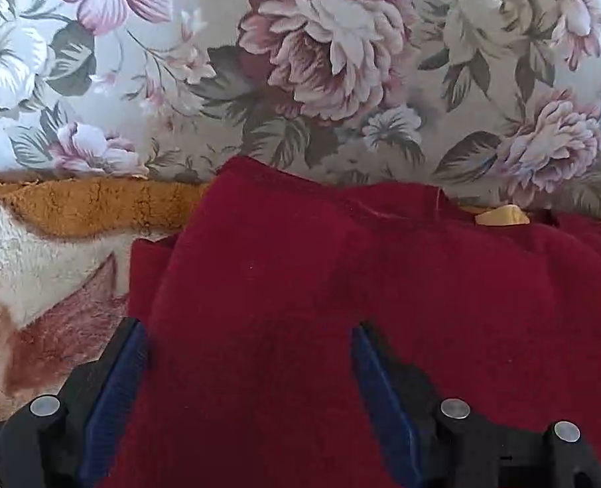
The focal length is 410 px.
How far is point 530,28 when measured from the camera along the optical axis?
0.17 m

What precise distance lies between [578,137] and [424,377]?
0.21 m

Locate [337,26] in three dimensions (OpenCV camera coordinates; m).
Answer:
(0.019, -0.100, 0.169)

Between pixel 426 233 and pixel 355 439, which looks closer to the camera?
pixel 355 439

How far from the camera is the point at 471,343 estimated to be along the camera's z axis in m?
0.15

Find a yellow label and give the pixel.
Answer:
(504, 216)

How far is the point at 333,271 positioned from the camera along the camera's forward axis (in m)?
0.15

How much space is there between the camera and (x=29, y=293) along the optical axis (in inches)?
7.01

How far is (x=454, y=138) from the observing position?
0.21m

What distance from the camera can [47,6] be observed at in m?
0.15

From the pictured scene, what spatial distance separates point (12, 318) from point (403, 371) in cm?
18.7

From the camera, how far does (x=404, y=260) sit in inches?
6.17

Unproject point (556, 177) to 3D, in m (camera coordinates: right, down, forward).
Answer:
(0.168, -0.041, 0.226)

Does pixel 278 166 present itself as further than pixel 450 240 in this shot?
Yes

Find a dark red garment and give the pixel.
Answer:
(384, 328)

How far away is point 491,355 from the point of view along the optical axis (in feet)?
0.48

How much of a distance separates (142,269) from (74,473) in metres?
0.10

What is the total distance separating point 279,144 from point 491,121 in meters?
0.12
